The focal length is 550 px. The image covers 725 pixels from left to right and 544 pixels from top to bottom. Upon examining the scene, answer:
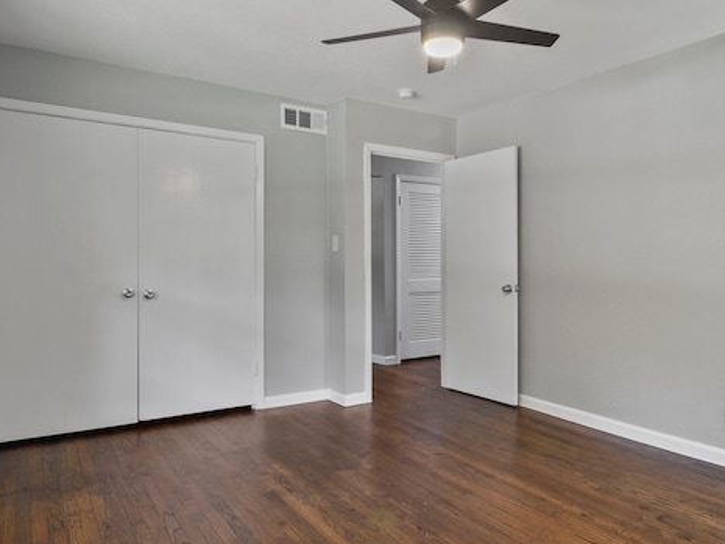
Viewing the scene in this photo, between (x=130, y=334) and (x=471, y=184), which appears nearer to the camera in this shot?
(x=130, y=334)

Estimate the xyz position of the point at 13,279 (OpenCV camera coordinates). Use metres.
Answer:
(-2.11, 0.05, 3.57)

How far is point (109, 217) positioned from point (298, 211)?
4.47 feet

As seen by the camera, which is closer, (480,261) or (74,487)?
(74,487)

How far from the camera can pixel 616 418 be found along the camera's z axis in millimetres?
3525

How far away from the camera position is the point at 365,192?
177 inches

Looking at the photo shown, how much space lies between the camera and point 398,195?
6386mm

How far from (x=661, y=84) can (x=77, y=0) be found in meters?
3.29

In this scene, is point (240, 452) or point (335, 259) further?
point (335, 259)

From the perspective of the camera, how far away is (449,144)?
495 centimetres

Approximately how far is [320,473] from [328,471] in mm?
47

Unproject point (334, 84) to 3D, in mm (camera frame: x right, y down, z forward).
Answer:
(-195, -1364, 4088)

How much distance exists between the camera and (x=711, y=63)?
9.94 ft

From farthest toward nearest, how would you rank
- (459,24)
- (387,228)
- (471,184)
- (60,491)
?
1. (387,228)
2. (471,184)
3. (60,491)
4. (459,24)

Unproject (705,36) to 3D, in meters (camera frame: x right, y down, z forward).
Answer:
(1.96, -1.35, 3.02)

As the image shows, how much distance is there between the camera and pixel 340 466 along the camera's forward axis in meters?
3.09

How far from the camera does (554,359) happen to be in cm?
398

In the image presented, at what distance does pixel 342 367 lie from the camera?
4452mm

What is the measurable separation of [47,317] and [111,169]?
40.7 inches

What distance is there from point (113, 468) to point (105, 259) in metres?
1.38

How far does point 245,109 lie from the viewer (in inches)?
169

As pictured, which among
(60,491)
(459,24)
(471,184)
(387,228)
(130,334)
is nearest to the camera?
(459,24)

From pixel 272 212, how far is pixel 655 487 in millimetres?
3197
